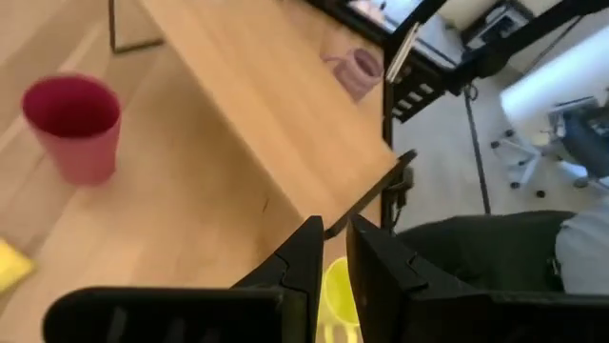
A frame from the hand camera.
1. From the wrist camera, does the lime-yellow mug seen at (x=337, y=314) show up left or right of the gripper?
right
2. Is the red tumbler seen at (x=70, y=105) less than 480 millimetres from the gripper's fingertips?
yes
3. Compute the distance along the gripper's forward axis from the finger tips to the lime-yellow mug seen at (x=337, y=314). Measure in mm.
about 220 millimetres
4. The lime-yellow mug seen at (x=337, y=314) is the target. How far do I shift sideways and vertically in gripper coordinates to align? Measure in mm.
28 millimetres to the right / 255 millimetres down
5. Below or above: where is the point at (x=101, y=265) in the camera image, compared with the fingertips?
below
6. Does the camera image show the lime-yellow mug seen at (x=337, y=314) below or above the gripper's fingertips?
below
